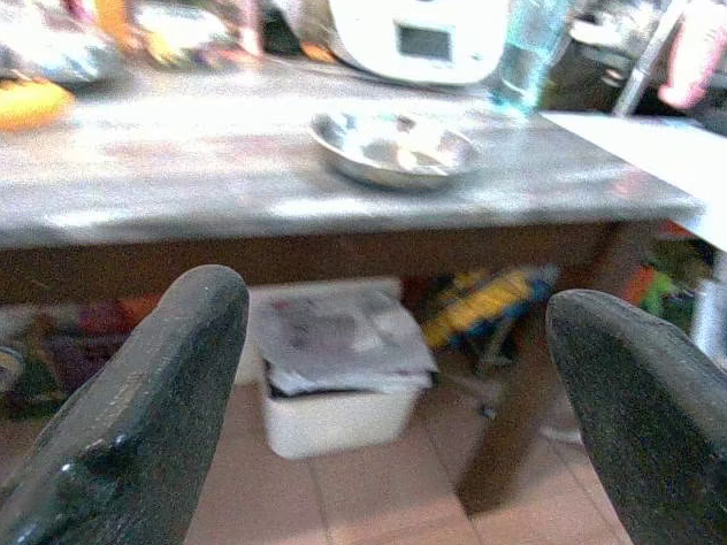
Which of these two is further from the camera: the point at <276, 108>, the point at <335, 476>? Answer in a sentence.
The point at <335, 476> is farther.
How far back from the lens is the point at <311, 496>? Tell me briefly.
0.906 m.
Find the distance between the point at <93, 54> and the camera. Answer in a sentence.
Its depth is about 0.512 m.
What's the distance from my viewpoint to the point at <280, 420>? Answer in a sentence.
It's 0.893 m away.
